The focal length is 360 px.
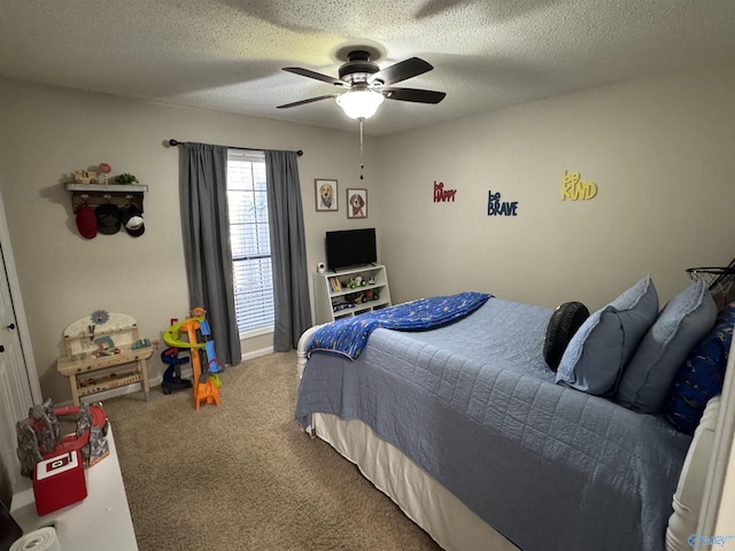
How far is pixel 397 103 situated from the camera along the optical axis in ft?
10.3

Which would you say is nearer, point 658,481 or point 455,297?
point 658,481

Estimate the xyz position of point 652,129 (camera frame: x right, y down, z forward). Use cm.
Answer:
(203, -104, 254)

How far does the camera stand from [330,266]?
13.9 ft

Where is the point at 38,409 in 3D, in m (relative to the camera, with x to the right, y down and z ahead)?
(-1.26, 0.51, 1.37)

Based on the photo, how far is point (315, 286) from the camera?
4.19 meters

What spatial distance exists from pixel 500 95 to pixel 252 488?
3.35 metres

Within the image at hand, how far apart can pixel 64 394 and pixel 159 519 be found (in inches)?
68.3

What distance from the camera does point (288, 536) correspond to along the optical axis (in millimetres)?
1722

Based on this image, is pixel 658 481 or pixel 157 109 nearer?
pixel 658 481

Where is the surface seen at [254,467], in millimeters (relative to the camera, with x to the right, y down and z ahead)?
(-690, 1173, 2182)

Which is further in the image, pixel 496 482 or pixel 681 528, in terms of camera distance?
pixel 496 482

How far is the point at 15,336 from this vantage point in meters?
2.24

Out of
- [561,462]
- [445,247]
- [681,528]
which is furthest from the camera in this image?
[445,247]

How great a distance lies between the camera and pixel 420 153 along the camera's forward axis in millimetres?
4113

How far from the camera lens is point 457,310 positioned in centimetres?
256

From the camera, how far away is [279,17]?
1.72m

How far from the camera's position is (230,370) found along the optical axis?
3.51 meters

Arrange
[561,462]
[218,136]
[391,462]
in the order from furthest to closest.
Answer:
[218,136] > [391,462] > [561,462]

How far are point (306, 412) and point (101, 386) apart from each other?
5.77 ft

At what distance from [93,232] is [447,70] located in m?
2.91

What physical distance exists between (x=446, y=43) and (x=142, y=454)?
3.13 m

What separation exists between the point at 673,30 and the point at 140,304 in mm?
4074
